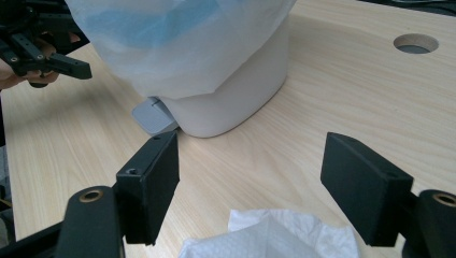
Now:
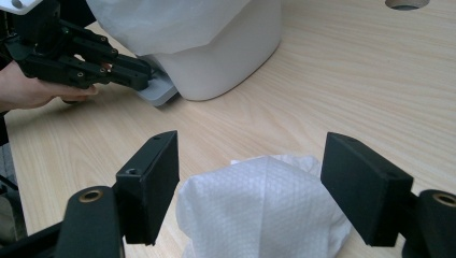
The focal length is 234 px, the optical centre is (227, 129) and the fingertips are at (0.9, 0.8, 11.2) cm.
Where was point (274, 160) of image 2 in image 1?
[275, 226]
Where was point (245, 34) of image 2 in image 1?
[251, 78]
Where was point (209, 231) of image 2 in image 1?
out of view
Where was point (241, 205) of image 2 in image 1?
out of view
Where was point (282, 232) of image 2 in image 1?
out of view
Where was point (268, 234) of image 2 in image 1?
out of view
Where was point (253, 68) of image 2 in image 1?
[257, 106]
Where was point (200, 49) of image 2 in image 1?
[205, 95]
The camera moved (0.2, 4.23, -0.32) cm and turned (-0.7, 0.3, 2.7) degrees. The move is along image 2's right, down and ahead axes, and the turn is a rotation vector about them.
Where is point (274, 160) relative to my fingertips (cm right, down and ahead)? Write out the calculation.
Same point in image 1: (275, 226)
Lens distortion: small
Without the rotation = (275, 226) rotated by (0.7, -0.3, -2.7) degrees = (278, 220)
Parallax in y = 220 − 160 = 60 px
Pixels from centre = 220 − 129 = 91 px
Depth = (focal length × move down − pixels from centre × move ahead) / parallax = (234 × 4.23 − 91 × (-0.32)) / 60 = (989.82 − (-29.12)) / 60 = 1018.94 / 60 = 17.0 cm
Right of the camera = (x − centre x) × depth / focal length = (274 − 227) × 17.0 / 234 = 3.4 cm
Down from the camera = (y − centre y) × depth / focal length = (160 − 129) × 17.0 / 234 = 2.3 cm
Offset = (right, down, depth) − fingertips = (3.4, 2.3, 17.0) − (0.9, 0.8, 11.2) = (2.5, 1.5, 5.8) cm
Is that point where the fingertips would close? no
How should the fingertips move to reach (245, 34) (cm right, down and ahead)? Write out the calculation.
Same point in image 1: (251, 78)
Lens distortion: small
Without the rotation = (251, 78) rotated by (0.7, -0.3, -2.7) degrees = (247, 74)
Parallax in y = 74 − 34 = 40 px
Pixels from centre = 74 − 129 = -55 px
Depth = (focal length × move down − pixels from centre × move ahead) / parallax = (234 × 4.23 − (-55) × (-0.32)) / 40 = (989.82 − 17.6) / 40 = 972.22 / 40 = 24.3 cm
Right of the camera = (x − centre x) × depth / focal length = (245 − 227) × 24.3 / 234 = 1.9 cm
Down from the camera = (y − centre y) × depth / focal length = (34 − 129) × 24.3 / 234 = -9.9 cm
Offset = (right, down, depth) − fingertips = (1.9, -9.9, 24.3) − (0.9, 0.8, 11.2) = (1.0, -10.7, 13.1) cm
Is that point where the fingertips would close? no
